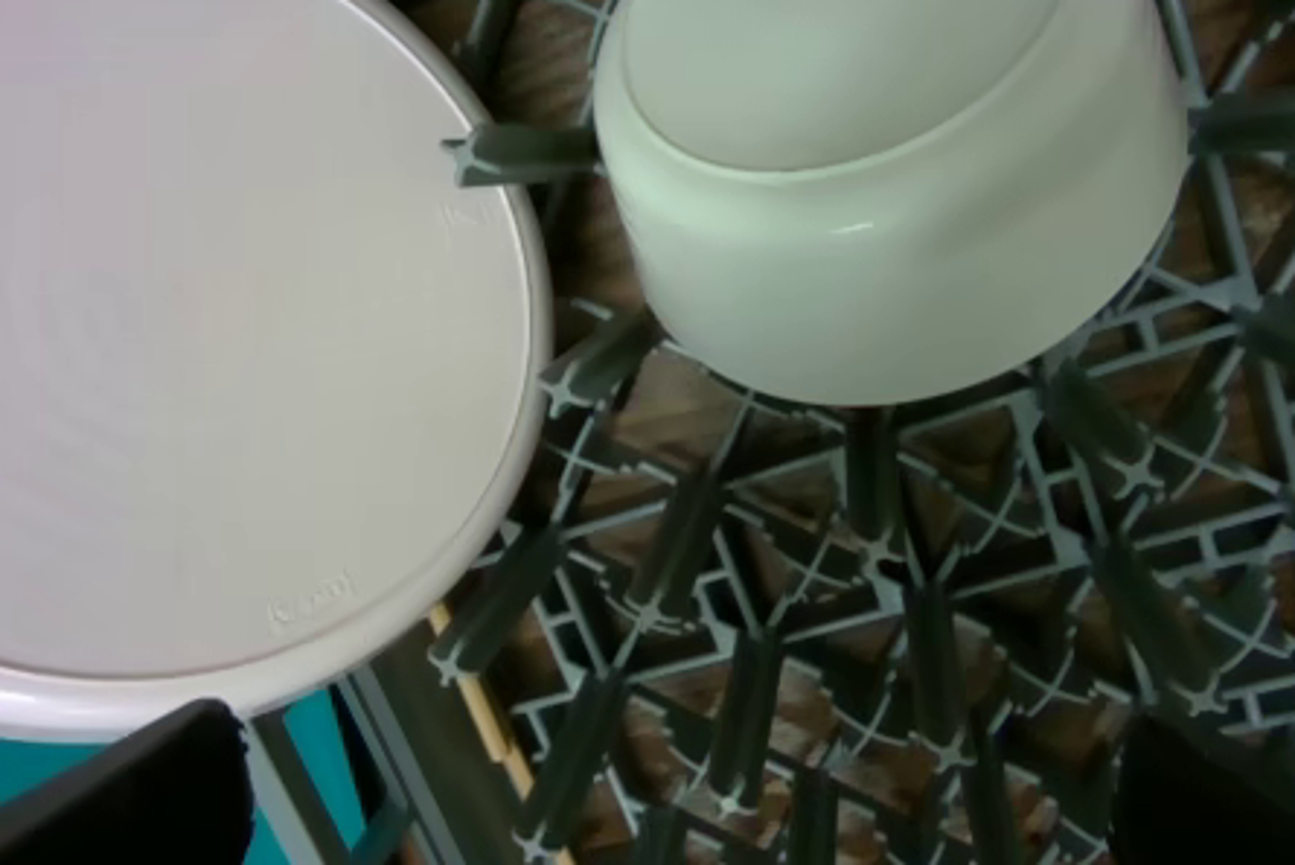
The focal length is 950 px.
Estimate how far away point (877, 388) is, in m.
0.18
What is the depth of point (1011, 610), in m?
0.29
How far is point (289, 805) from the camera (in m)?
0.24
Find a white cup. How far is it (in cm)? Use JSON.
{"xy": [891, 106], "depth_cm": 15.7}
